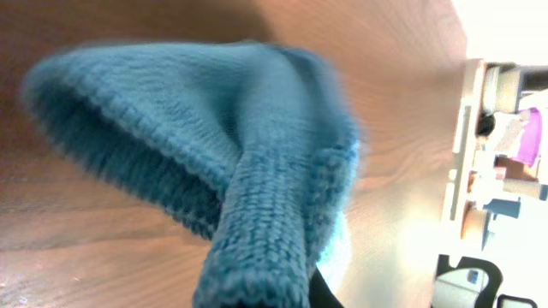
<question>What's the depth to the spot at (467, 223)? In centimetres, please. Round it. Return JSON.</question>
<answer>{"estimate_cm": 110}</answer>
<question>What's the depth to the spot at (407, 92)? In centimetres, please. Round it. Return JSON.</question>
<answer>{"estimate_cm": 41}</answer>
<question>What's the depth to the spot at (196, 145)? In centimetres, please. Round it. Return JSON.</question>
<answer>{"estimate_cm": 10}</answer>
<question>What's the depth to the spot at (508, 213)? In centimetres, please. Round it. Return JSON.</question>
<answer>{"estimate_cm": 138}</answer>
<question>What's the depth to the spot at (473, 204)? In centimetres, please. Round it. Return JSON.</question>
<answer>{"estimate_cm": 110}</answer>
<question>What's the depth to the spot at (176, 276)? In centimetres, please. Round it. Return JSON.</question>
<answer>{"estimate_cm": 15}</answer>
